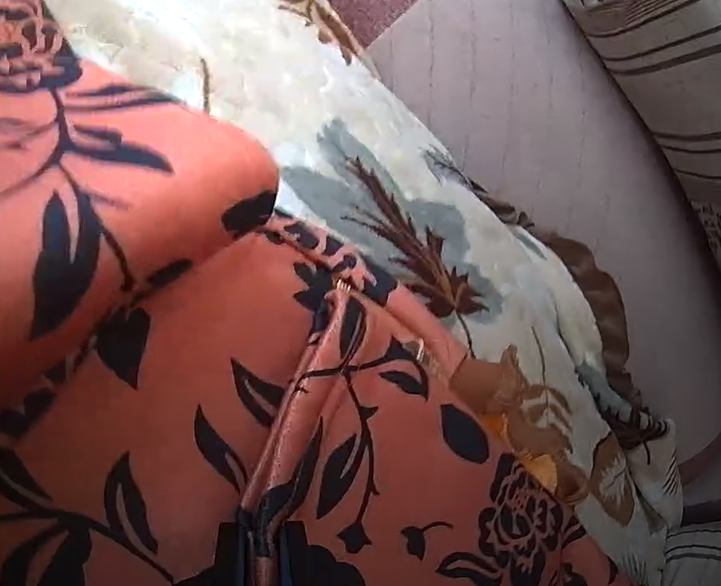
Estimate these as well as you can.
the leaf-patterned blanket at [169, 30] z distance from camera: 186 mm
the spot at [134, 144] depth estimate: 96 mm
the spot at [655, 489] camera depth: 469 mm
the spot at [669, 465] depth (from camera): 457 mm
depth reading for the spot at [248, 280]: 147 mm
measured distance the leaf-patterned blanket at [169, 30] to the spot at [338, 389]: 172 mm
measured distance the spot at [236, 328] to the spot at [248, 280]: 16 mm
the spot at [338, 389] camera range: 146 mm
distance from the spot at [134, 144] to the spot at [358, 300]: 96 mm
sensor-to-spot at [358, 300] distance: 172 mm
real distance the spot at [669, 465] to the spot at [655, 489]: 36 mm
